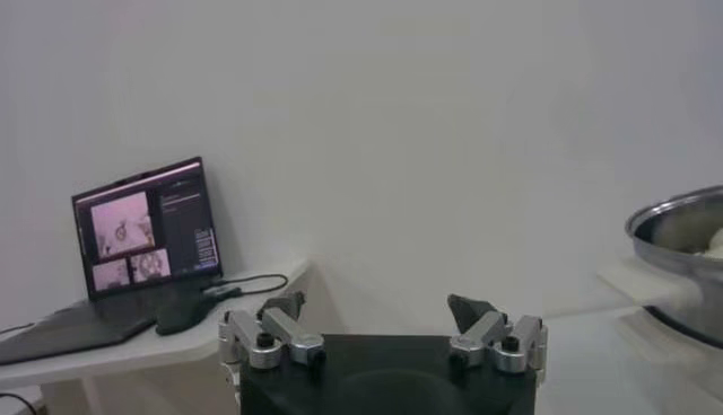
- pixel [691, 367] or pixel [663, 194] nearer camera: pixel [691, 367]
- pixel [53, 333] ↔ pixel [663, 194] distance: 1.093 meters
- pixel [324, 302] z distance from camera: 0.785 meters
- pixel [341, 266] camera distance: 0.767 meters
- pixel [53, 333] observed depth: 0.659 meters
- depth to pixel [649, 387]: 0.460 meters
